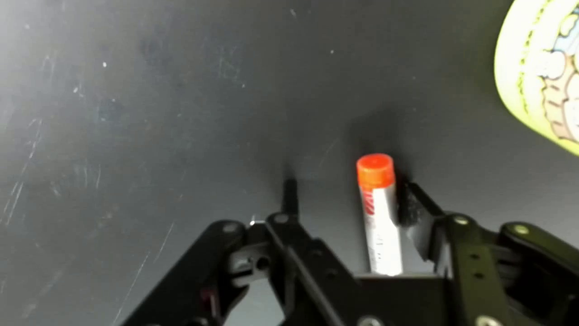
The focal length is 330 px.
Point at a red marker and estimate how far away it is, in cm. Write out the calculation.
Pixel: (381, 231)
Edges: (364, 216), (397, 213)
Span in the image = sqrt((397 - 364)^2 + (216 - 213)^2) = 33 px
Physical span ≈ 1.6 cm
Depth = focal length * physical span / span in the image = 330 * 1.6 / 33 = 16.0 cm
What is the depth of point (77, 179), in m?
0.164
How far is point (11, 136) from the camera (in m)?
0.153
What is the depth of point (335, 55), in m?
0.139
